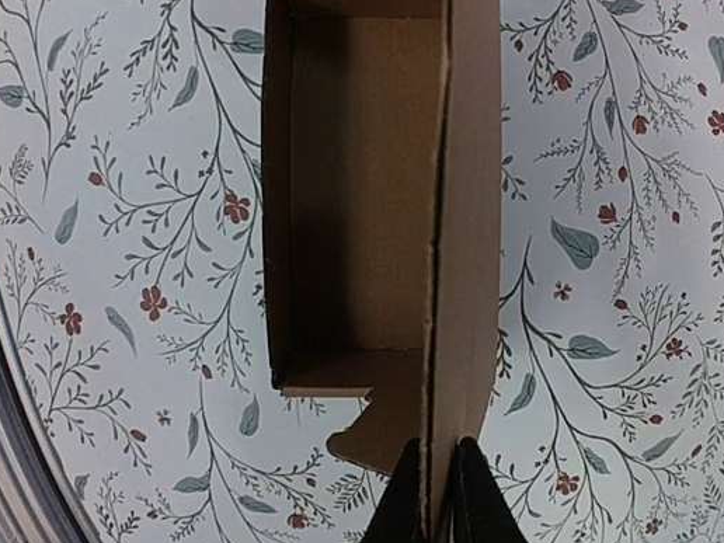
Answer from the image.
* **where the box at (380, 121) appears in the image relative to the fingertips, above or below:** above
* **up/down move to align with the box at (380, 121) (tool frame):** up 32 mm
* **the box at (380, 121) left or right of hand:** left
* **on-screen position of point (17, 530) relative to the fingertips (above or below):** below
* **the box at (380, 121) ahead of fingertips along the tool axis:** 159 mm
